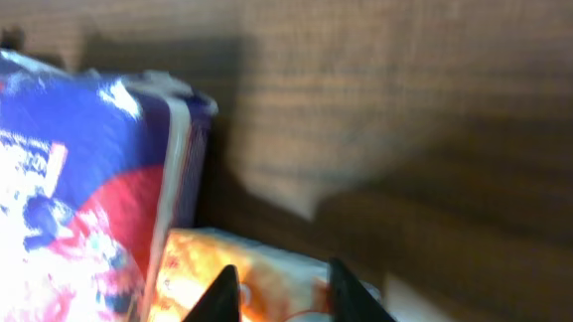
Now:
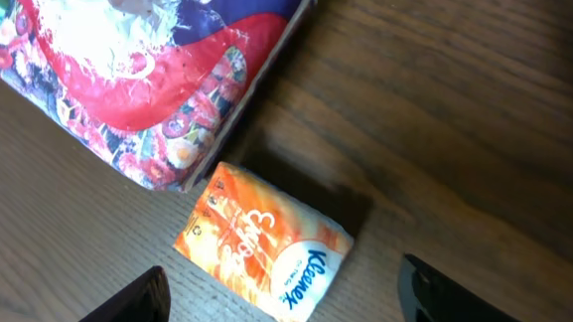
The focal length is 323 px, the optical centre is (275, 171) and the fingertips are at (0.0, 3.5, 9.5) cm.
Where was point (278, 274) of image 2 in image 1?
out of view
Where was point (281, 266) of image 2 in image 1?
out of view
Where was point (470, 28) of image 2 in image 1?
[418, 56]
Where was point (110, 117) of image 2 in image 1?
out of view
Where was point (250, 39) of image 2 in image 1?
[110, 213]
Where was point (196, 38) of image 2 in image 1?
[50, 238]
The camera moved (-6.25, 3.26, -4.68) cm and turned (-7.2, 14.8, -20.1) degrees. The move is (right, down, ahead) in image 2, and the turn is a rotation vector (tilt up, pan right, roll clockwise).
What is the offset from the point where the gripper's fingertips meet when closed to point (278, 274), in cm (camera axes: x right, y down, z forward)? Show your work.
Same point in image 1: out of view, so can't triangulate
Estimated depth ≈ 12.5 cm
Right of the camera = (x − centre x) × depth / focal length = (278 − 275) × 12.5 / 323 = 0.1 cm
Down from the camera = (y − centre y) × depth / focal length = (274 − 171) × 12.5 / 323 = 4.0 cm
Offset = (right, down, depth) − fingertips = (0.1, 4.0, 12.5) − (0.0, 3.5, 9.5) = (0.1, 0.5, 3.0) cm
Would closing now pinch that exact spot? no
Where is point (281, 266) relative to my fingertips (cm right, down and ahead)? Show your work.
Same point in image 1: out of view, so can't triangulate
Estimated depth ≈ 12.5 cm
Right of the camera = (x − centre x) × depth / focal length = (281 − 275) × 12.5 / 323 = 0.2 cm
Down from the camera = (y − centre y) × depth / focal length = (266 − 171) × 12.5 / 323 = 3.7 cm
Offset = (right, down, depth) − fingertips = (0.2, 3.7, 12.5) − (0.0, 3.5, 9.5) = (0.2, 0.2, 3.0) cm
Would closing now pinch that exact spot? no
